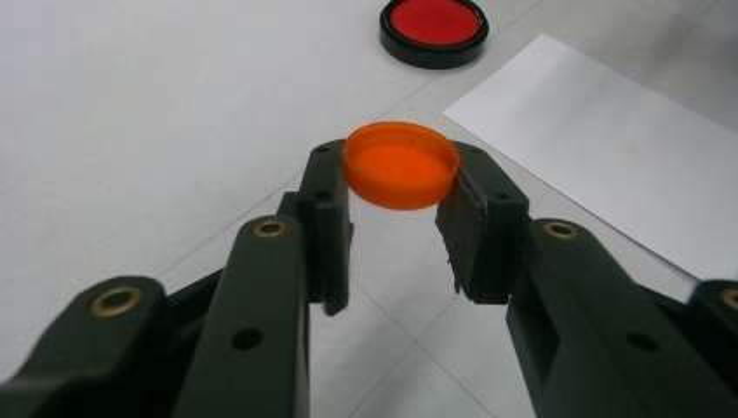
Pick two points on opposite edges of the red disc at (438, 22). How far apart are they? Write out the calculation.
Physical size ≈ 5.4 cm
Opposite edges: (392, 22), (477, 22)
Size in the image = 477 − 392 = 85 px
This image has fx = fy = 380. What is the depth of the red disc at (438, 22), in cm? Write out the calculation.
Depth = focal length × physical size / size in the image = 380 × 5.4 / 85 = 24.1 cm
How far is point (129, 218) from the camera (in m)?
0.17
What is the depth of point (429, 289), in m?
0.15
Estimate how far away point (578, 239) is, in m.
0.07
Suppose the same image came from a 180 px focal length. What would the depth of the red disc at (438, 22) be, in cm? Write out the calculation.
Depth = focal length × physical size / size in the image = 180 × 5.4 / 85 = 11.4 cm
